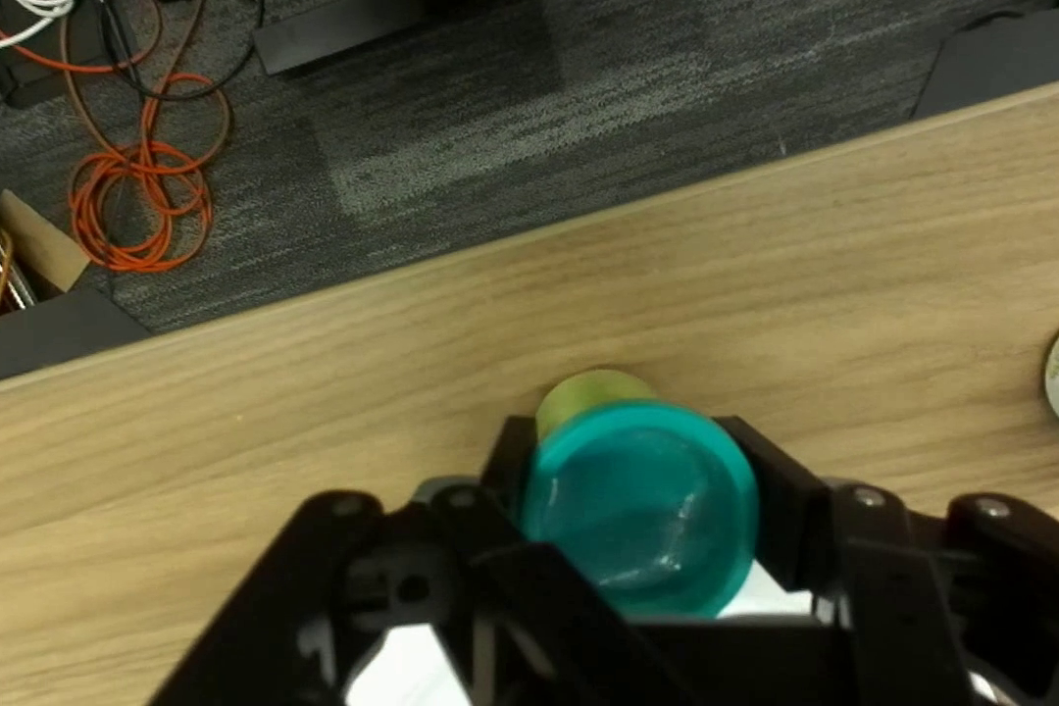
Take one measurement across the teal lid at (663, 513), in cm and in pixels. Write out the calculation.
Actual size ≈ 5.0 cm
Edge pixels: (558, 428), (743, 579)
Size in pixels = √((743 − 558)² + (579 − 428)²) = 239 px
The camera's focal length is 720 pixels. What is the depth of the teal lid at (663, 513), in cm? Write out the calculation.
Distance from the camera = focal length × actual size / size in pixels = 720 × 5.0 / 239 = 15.1 cm
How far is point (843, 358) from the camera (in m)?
0.200
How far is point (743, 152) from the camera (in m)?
1.217
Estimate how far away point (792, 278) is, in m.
0.194
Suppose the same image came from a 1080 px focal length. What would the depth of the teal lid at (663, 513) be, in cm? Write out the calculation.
Distance from the camera = focal length × actual size / size in pixels = 1080 × 5.0 / 239 = 22.6 cm
